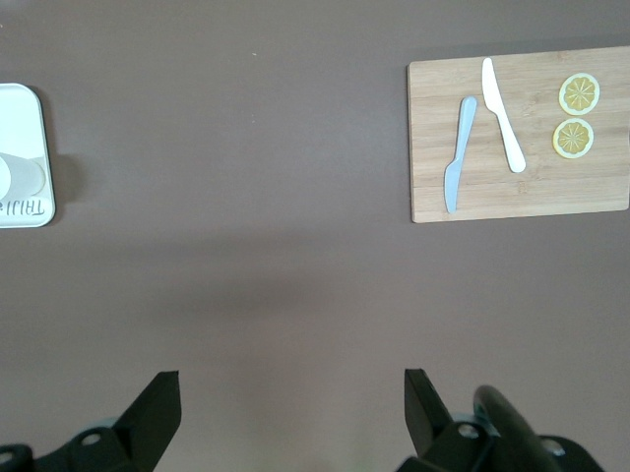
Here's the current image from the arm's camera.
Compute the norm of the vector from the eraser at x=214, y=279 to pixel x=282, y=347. eraser not visible
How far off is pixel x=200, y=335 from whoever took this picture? ~25.1 in
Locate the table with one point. x=291, y=394
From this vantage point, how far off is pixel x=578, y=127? ~22.5 in
